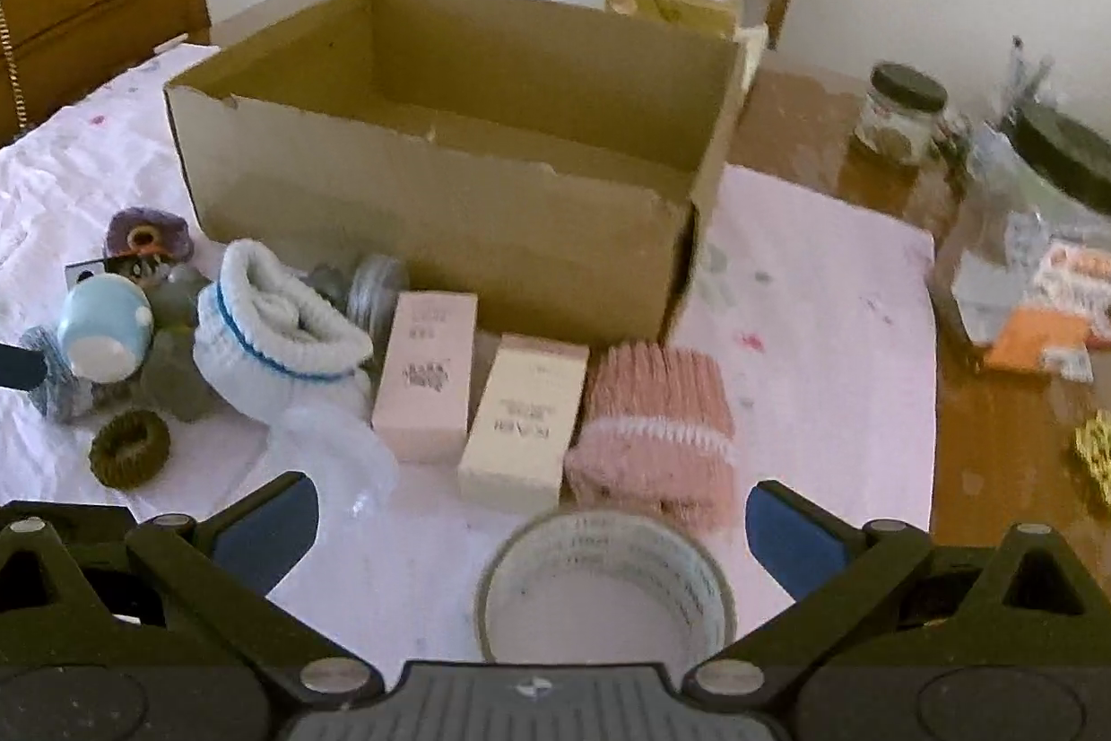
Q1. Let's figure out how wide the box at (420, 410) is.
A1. roughly 3.8cm

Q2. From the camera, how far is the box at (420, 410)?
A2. It's 26.6cm away.

